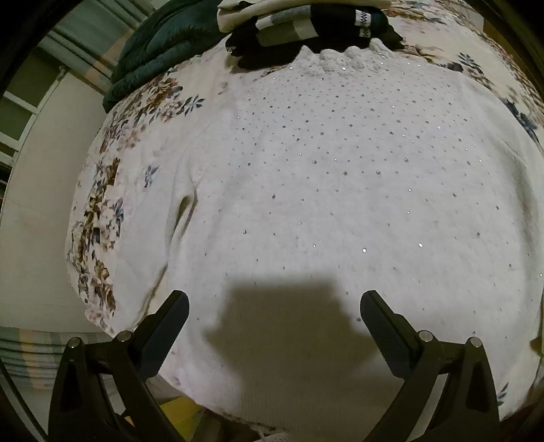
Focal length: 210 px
[request] Say the depth of the point at <357, 354>. Give it in cm. Number only.
[reply] 15.7
[request] Work out how far the point at <424, 137> is from the camera's viewpoint. Give it in cm. Number only.
[reply] 17.1
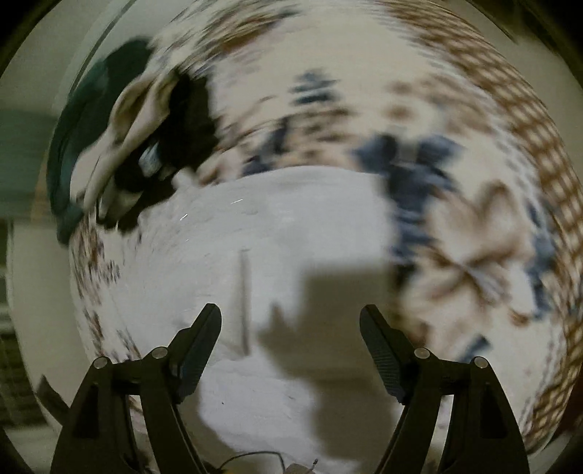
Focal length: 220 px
[request] Say the depth of the point at <380, 332>. Give it in cm. Number only.
[reply] 8.1
[request] Work out how far the point at <171, 372> is from the camera's viewpoint. Give it in cm. Number only.
[reply] 6.1
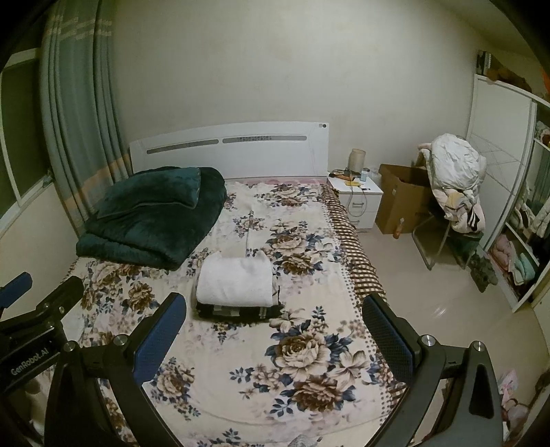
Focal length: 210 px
[request] Say the depth of the point at <381, 148>. Give it in cm. Number only.
[reply] 176.7
[request] Work out how far the point at <285, 65> is from the camera's viewpoint. Give it in cm. Number only.
[reply] 128.7
